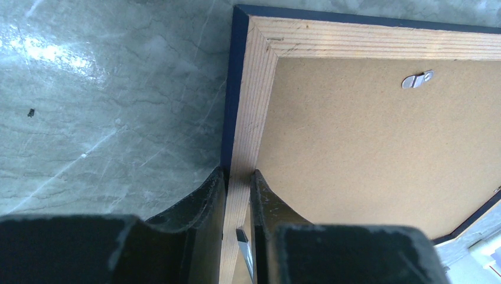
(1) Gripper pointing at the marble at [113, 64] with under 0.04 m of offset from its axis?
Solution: Nope.
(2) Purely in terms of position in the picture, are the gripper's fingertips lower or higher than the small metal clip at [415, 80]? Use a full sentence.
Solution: The gripper's fingertips are lower in the picture.
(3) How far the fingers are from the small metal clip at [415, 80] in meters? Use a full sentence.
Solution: The gap from the gripper tips to the small metal clip at [415, 80] is around 0.119 m.
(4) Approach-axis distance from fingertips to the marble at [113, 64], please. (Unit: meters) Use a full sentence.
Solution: In the gripper's forward direction, the gap from the tips to the marble at [113, 64] measures 0.006 m.
